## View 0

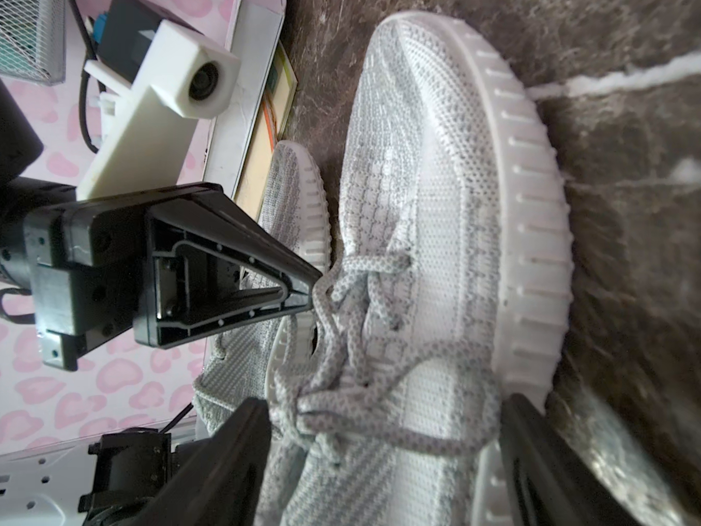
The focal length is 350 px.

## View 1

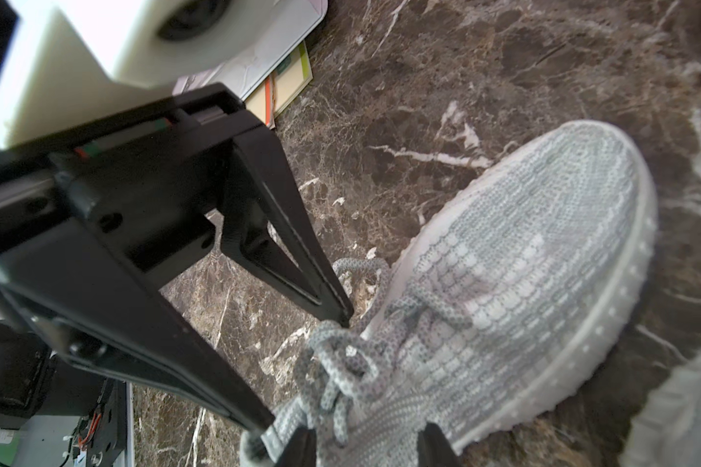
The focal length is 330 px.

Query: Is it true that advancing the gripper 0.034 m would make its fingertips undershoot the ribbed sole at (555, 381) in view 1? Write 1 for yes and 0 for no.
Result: 0
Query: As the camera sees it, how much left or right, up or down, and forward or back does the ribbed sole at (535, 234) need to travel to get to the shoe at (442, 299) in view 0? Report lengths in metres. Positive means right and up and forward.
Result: [-0.024, -0.018, 0.006]
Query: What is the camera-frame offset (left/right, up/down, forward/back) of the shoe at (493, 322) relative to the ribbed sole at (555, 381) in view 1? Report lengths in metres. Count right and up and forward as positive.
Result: [-0.020, 0.018, 0.003]
